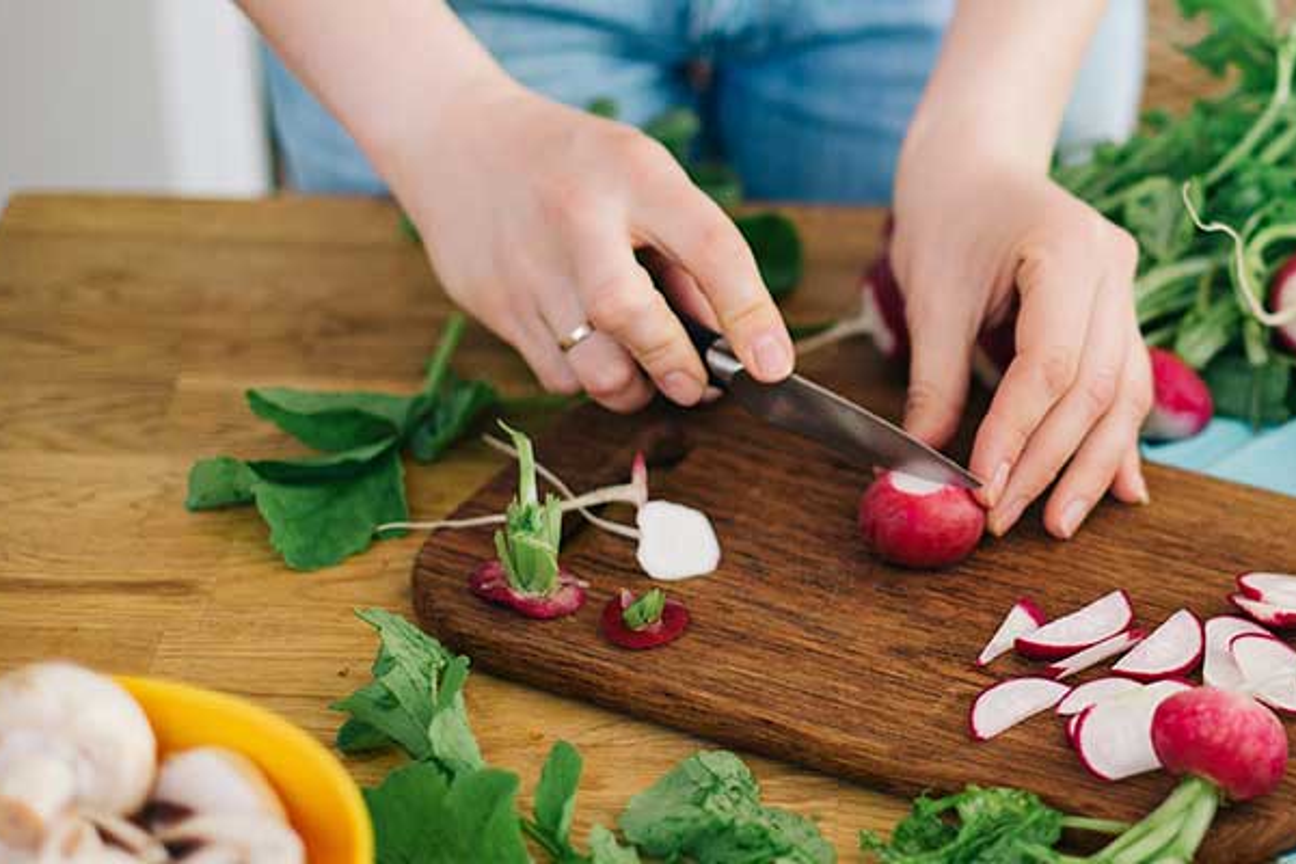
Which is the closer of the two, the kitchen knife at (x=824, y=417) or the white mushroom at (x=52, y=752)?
The white mushroom
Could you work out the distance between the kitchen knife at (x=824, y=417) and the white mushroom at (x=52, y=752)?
Roughly 0.308 metres
